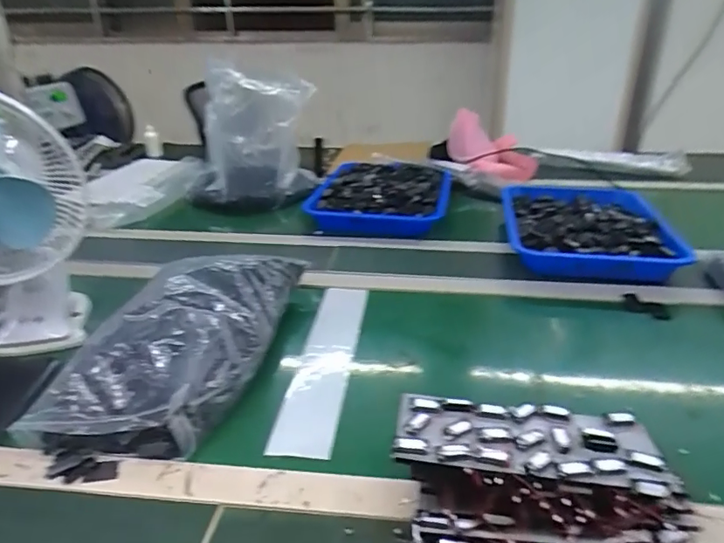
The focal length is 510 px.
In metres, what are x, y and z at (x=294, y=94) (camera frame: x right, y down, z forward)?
(-0.127, -0.337, 0.985)

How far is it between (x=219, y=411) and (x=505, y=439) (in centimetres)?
28.0

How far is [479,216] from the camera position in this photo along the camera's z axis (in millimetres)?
1106

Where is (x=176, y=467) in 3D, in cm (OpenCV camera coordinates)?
(-16.7, 17.7, 47.2)

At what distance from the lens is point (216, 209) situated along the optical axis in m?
1.042

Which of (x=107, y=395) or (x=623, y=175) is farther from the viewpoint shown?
(x=623, y=175)

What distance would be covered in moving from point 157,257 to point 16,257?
0.829 ft

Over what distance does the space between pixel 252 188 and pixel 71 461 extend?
70.0cm

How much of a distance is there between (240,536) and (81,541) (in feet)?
0.409

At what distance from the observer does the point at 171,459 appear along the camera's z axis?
47.8 cm

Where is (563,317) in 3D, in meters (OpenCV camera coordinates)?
(0.285, 0.065, 0.713)

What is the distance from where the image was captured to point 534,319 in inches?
28.17

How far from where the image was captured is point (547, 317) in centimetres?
71.6

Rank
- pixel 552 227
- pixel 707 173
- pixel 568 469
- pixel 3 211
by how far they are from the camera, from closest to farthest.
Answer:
1. pixel 568 469
2. pixel 3 211
3. pixel 552 227
4. pixel 707 173

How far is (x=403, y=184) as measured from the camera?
3.345 feet

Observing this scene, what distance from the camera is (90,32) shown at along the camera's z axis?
6.893 ft

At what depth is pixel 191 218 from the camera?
3.487ft

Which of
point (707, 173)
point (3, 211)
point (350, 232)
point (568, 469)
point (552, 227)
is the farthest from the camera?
point (707, 173)

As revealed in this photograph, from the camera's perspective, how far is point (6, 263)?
1.932ft

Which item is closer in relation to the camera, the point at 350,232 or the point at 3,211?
the point at 3,211

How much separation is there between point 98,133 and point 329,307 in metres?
1.153

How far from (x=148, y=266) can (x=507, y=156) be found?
0.853m

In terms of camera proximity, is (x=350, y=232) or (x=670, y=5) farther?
(x=670, y=5)
